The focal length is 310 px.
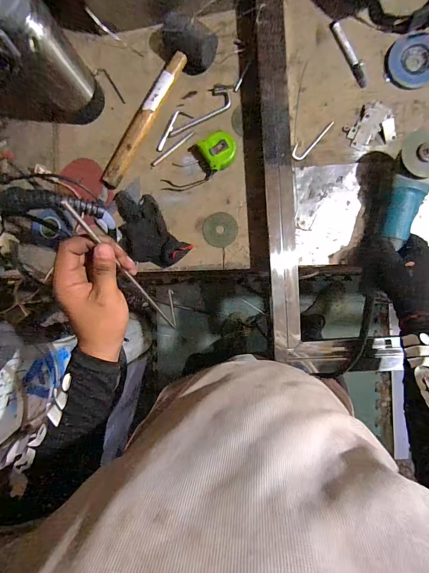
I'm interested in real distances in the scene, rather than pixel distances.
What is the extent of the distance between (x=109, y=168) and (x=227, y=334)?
0.915 m

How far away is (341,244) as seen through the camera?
1.933 feet

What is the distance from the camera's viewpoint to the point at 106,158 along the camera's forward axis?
0.635 metres

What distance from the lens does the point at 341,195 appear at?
589mm

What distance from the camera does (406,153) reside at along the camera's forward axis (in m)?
0.504

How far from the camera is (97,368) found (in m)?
0.367

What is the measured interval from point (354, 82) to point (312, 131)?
111mm

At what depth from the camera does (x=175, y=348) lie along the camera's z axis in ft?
4.590

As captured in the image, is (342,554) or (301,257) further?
(301,257)

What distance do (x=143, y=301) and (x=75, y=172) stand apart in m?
0.796

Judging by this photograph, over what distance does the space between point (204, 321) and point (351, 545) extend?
123.9 cm

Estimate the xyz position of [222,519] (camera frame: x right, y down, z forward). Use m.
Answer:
(0.005, 0.138, 0.177)

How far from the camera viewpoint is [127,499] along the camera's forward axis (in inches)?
7.71

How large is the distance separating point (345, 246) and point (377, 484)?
0.463m

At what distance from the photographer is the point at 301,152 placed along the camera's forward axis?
0.595 meters

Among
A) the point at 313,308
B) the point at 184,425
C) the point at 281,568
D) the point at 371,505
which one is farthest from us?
the point at 313,308

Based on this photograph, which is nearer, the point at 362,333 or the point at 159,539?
the point at 159,539

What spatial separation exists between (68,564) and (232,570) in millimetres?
90

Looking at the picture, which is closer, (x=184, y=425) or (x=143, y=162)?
(x=184, y=425)

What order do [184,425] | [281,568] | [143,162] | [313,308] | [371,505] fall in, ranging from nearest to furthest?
[281,568], [371,505], [184,425], [143,162], [313,308]

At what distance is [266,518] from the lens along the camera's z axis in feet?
0.575

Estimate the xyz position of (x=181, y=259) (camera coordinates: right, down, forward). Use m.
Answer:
(-0.067, -0.054, 0.624)

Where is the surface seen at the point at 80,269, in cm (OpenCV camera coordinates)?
(-15.1, -1.9, 34.7)
